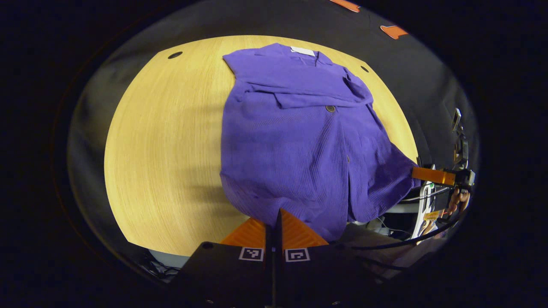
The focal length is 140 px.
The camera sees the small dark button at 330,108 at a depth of 10.6 inches.
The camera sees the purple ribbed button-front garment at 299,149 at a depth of 9.2 inches.
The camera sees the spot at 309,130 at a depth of 9.8 inches.
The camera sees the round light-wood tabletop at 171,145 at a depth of 7.6 inches.
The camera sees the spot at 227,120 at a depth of 8.7 inches.
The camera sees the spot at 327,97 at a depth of 10.8 inches.
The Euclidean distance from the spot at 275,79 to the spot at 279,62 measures 3.8 inches.
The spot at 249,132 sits 8.8 inches from the camera.
